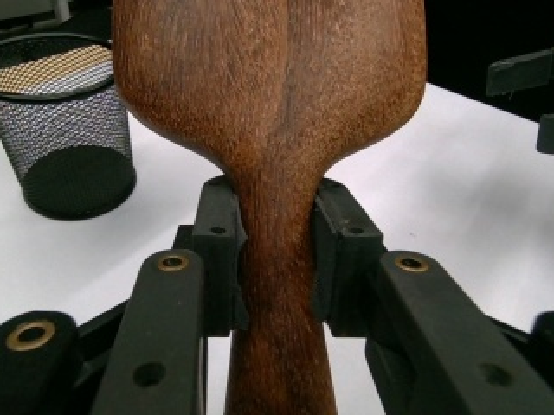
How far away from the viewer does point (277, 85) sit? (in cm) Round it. Its depth is about 9 cm.
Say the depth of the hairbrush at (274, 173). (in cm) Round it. 9 cm, roughly.
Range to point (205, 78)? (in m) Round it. Maybe 0.08 m.
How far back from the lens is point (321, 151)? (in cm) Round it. Looks like 9 cm.
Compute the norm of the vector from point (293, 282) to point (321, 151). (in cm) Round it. roughly 3 cm
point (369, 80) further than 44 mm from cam Yep
